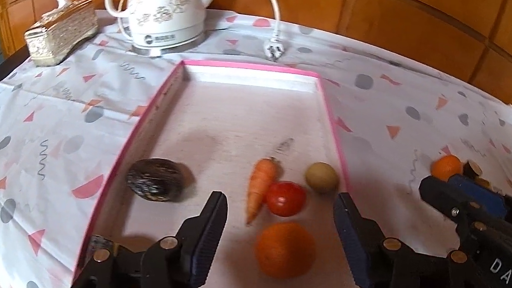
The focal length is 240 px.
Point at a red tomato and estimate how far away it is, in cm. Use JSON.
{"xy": [284, 196], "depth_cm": 17.3}
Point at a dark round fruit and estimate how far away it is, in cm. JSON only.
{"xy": [152, 178], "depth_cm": 15.3}
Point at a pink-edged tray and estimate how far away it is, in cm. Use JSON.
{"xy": [217, 117], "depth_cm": 26.1}
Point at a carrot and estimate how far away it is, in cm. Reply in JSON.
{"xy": [265, 171], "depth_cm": 19.1}
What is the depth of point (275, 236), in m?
0.138
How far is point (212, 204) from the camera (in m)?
0.105
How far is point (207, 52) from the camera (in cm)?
37.1
